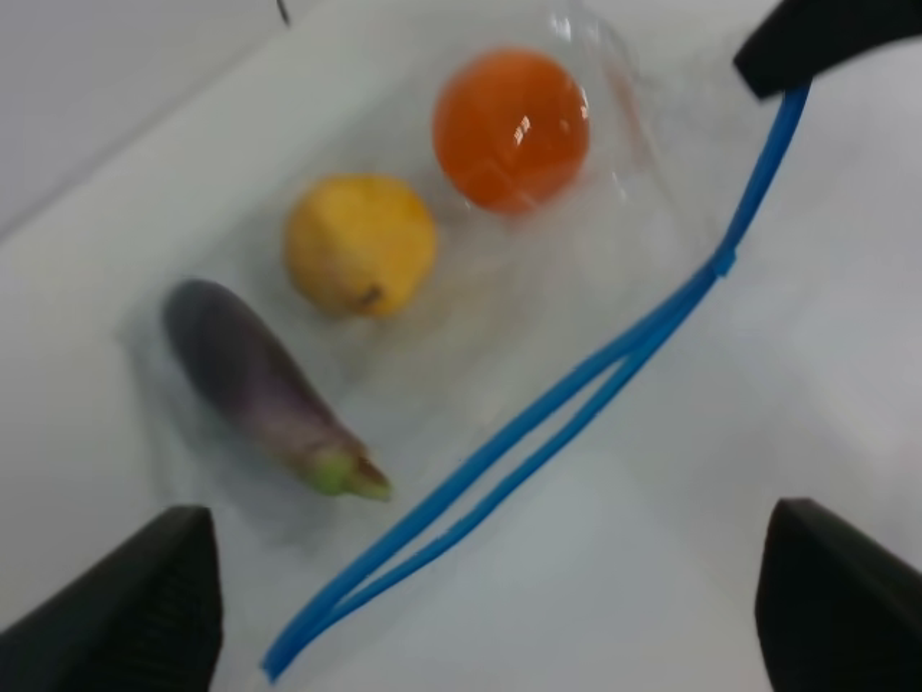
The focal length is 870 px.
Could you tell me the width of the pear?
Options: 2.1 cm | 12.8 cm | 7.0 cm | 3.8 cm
7.0 cm

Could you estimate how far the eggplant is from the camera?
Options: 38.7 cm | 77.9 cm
38.7 cm

